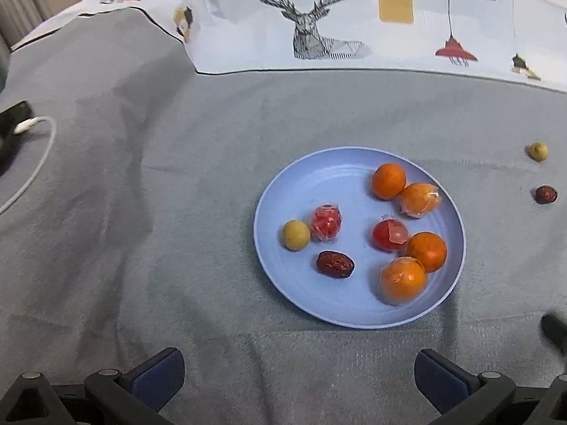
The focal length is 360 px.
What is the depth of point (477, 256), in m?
0.32
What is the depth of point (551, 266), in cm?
30.9
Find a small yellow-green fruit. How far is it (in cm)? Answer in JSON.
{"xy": [539, 150], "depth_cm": 36.8}
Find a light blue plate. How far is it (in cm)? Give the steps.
Pixel: (329, 176)
Opposite edges: (258, 204), (460, 271)
Size in the image = sqrt((460 - 258)^2 + (271 - 204)^2) = 213 px
Physical size ≈ 19.5 cm
Depth = focal length * physical size / size in the image = 360 * 19.5 / 213 = 33.0 cm
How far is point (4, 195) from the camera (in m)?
0.18
